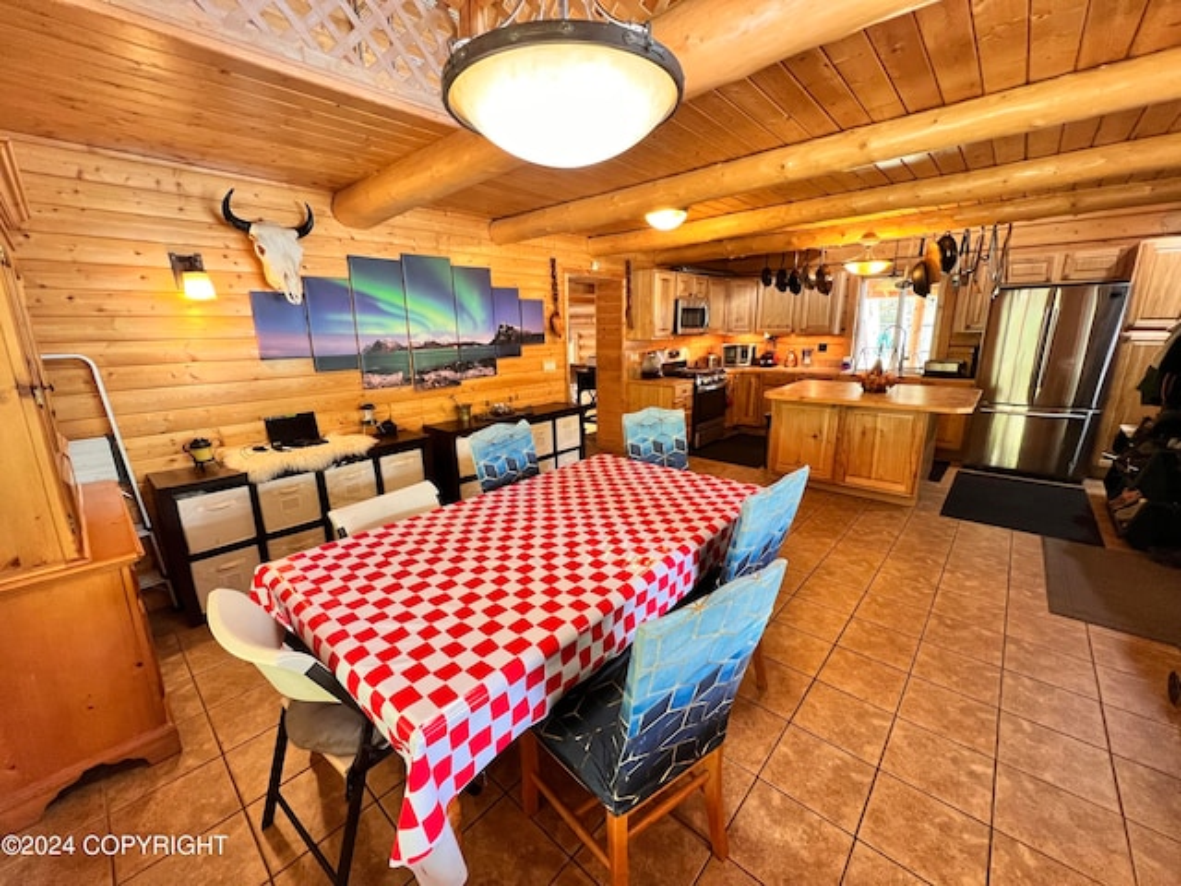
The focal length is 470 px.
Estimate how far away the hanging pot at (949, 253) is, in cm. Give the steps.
Edges: (944, 233), (950, 273)
True span ≈ 29.1 cm
Span in pixels = sqrt((950 - 944)^2 + (273 - 233)^2) = 40 px
Depth = focal length * true span / span in pixels = 470 * 29.1 / 40 = 341.9 cm
